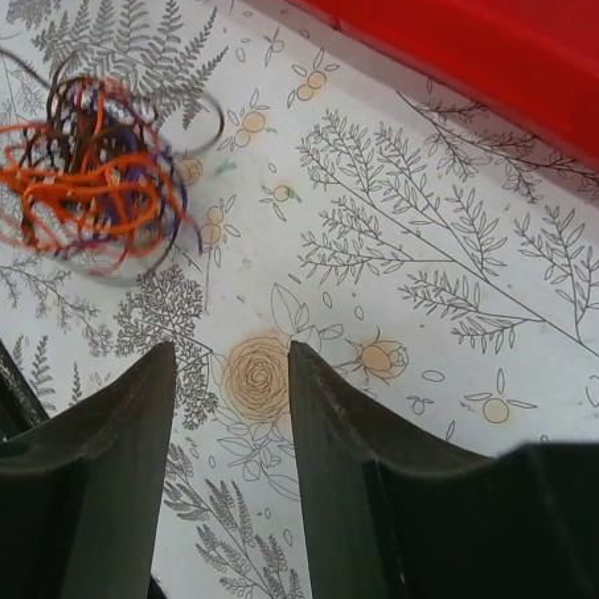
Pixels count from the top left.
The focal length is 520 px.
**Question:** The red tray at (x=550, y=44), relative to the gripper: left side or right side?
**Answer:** Right

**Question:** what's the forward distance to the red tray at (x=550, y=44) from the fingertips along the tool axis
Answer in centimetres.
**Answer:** 8.6 centimetres

